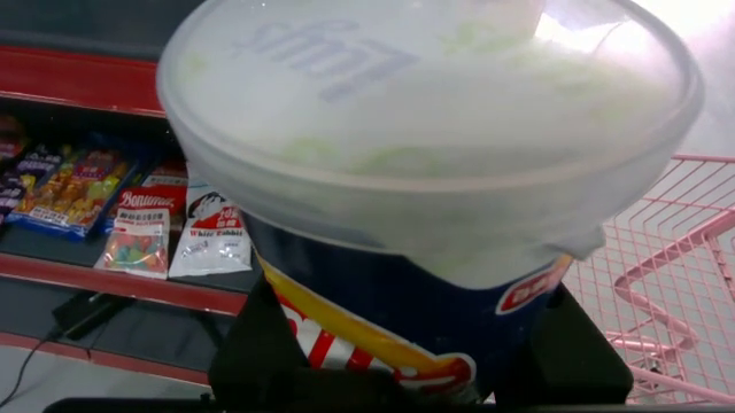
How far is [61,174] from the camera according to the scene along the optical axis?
71.7 centimetres

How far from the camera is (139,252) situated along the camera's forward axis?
63.3 cm

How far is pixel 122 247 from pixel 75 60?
0.438 metres

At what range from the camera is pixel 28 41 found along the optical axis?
294 mm

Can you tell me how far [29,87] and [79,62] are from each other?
0.180ft

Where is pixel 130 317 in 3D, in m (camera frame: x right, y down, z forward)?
(-0.604, 0.287, 0.987)

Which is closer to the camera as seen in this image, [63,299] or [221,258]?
[221,258]

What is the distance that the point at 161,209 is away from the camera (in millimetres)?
650

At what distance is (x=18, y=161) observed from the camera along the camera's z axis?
0.767 metres

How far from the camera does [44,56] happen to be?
28.9 cm

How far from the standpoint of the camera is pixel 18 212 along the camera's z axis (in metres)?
0.671

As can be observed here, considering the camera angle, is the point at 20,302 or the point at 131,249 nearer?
the point at 131,249

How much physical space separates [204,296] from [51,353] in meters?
0.693

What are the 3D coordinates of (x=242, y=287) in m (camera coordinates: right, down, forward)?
(-0.192, 0.129, 0.611)

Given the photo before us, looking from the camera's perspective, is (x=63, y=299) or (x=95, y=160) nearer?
(x=95, y=160)

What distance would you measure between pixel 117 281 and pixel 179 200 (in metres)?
0.168

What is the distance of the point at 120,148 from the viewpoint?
0.763m

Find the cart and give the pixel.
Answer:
(678, 264)
